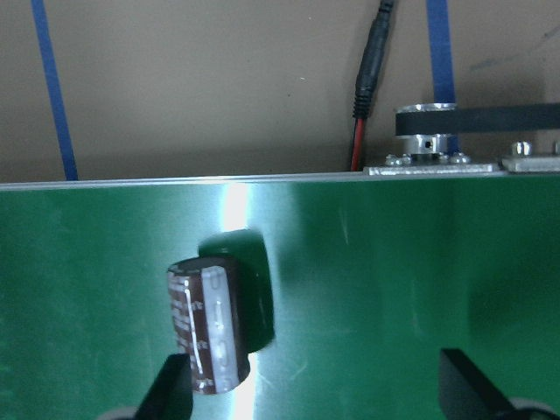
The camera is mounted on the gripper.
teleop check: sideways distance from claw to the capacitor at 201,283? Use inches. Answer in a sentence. I need to move sideways to line up with the capacitor at 201,283, and the move is 1.8 in left.
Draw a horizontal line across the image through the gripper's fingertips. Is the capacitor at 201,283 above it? Yes.
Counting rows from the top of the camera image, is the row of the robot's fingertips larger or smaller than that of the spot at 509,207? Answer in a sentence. The row number is larger for the robot's fingertips.
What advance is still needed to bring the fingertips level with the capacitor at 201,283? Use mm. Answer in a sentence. In the pointing direction, the distance still to close between the jaws and the capacitor at 201,283 is 11 mm.
